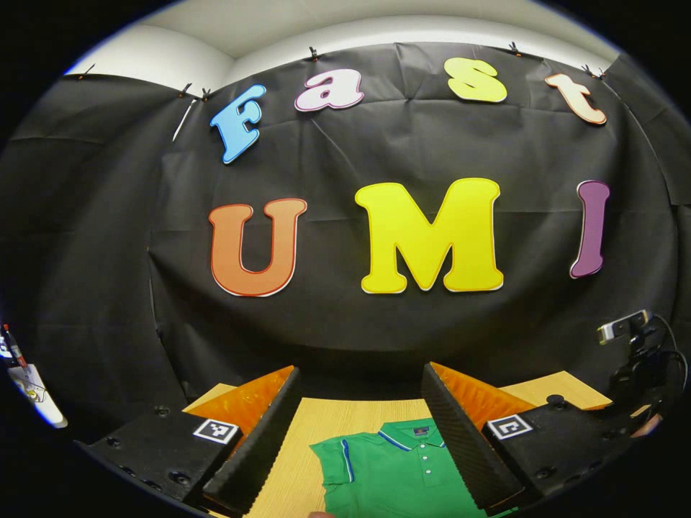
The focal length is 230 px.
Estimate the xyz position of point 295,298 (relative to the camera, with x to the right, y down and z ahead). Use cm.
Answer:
(-11.8, 10.6, 52.5)

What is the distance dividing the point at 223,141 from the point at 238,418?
2.714 ft

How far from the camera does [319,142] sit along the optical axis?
54.0 centimetres

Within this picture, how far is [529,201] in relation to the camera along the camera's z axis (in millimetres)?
394

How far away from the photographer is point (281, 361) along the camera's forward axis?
53.3cm

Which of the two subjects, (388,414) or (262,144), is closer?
(388,414)

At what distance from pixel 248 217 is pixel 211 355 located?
488 millimetres

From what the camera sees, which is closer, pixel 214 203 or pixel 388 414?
pixel 388 414

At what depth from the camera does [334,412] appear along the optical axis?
1.402 ft

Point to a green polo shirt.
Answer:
(398, 471)

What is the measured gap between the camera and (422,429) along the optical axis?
1.079ft

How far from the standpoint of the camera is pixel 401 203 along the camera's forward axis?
0.485m

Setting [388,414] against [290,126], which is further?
[290,126]

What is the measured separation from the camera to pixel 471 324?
445mm

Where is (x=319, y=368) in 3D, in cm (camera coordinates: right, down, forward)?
(-6.8, 31.1, 51.5)

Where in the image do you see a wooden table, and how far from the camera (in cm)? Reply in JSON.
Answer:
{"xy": [327, 424], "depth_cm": 37.6}

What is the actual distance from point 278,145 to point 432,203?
0.461m

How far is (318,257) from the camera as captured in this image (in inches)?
20.67

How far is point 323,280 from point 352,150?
36.8 cm
